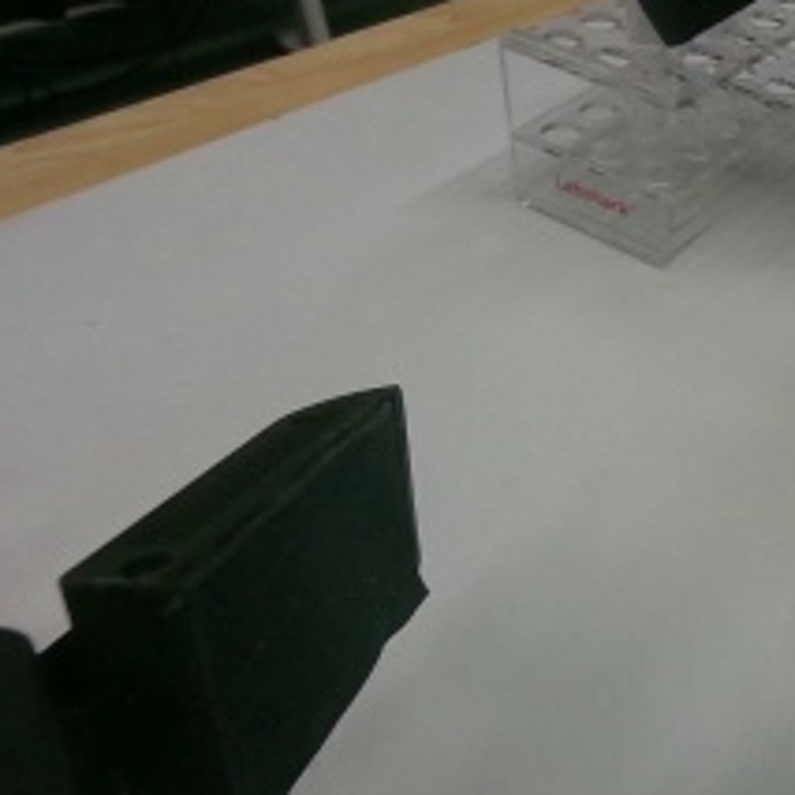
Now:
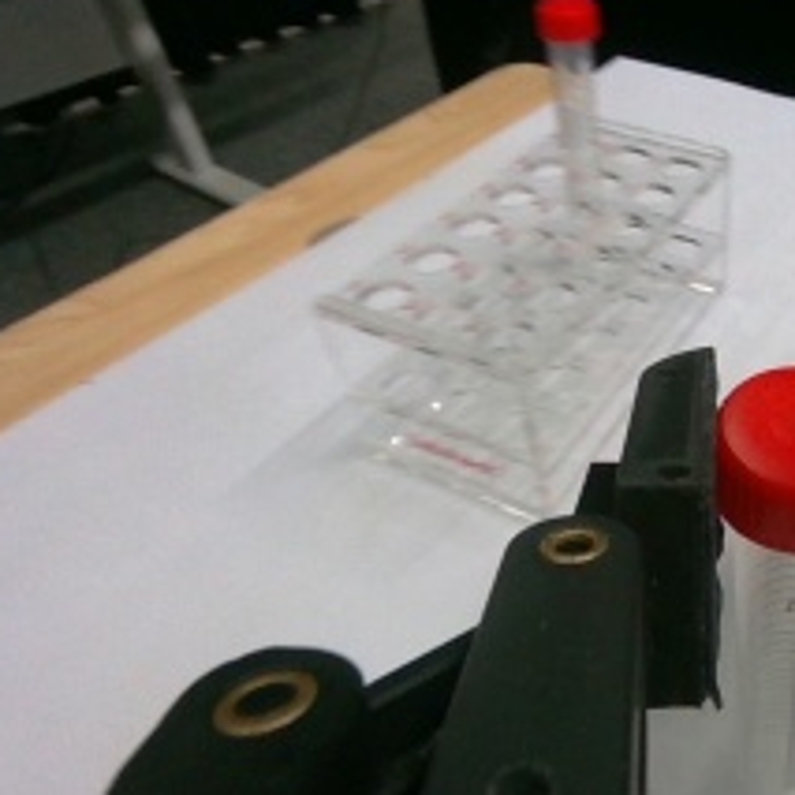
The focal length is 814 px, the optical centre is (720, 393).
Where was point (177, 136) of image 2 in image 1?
[303, 12]
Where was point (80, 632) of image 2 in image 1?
[275, 284]
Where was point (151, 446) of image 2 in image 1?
[330, 169]
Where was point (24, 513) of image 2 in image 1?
[228, 200]
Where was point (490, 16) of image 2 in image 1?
out of view
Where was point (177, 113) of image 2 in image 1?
out of view
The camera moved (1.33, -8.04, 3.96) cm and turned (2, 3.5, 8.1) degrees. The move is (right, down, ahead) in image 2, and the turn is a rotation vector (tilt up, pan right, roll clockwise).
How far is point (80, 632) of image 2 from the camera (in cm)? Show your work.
Same point in image 1: (275, 284)
Lens distortion: too large to triangulate
Depth ≈ 25.2 cm
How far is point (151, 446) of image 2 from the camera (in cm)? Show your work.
Same point in image 1: (330, 169)
Lens distortion: small
With the camera's turn undone = (330, 169) rotated by (-2, -3.5, -8.1) degrees = (244, 254)
Parallax in y = 254 - 446 = -192 px
Pixels from centre = 254 - 393 = -139 px
Depth = (focal length * move down - pixels from centre * move ahead) / parallax = (814 * (-8.04) - (-139) * 3.96) / (-192) = (-6544.56 - (-550.44)) / (-192) = -5994.12 / (-192) = 31.2 cm
